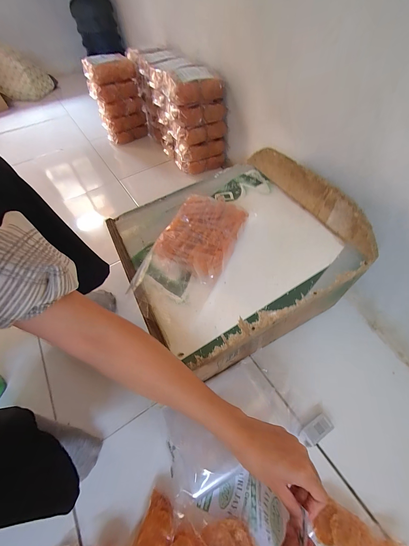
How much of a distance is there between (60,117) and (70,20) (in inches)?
28.30

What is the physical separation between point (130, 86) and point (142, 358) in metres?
1.123

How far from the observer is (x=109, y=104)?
37.44 inches

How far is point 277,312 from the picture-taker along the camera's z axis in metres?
0.372

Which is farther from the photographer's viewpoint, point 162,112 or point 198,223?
point 162,112

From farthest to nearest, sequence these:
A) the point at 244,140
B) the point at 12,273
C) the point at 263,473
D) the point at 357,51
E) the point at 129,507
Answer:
1. the point at 244,140
2. the point at 357,51
3. the point at 129,507
4. the point at 263,473
5. the point at 12,273

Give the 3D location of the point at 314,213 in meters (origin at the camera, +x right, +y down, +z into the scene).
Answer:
(0.232, -0.126, 0.477)

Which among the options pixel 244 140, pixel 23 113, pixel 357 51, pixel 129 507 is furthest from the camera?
pixel 23 113

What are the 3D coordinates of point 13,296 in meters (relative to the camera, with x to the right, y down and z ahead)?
(-0.147, 0.018, 0.173)

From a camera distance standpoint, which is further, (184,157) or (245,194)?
(184,157)

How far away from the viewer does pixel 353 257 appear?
403 millimetres

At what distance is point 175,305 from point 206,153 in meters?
0.699

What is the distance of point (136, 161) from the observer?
3.577 ft

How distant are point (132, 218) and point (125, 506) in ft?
1.773

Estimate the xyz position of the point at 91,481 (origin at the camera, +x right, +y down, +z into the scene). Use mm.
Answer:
(-196, 363, 392)

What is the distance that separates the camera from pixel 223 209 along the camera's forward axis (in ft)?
1.427

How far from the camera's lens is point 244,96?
0.725 metres

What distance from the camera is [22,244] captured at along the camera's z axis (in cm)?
17.8

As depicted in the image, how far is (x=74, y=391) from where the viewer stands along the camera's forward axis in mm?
524

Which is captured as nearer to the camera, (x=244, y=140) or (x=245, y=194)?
(x=245, y=194)

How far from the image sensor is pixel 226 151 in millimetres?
892

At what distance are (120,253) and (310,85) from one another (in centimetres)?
58.0
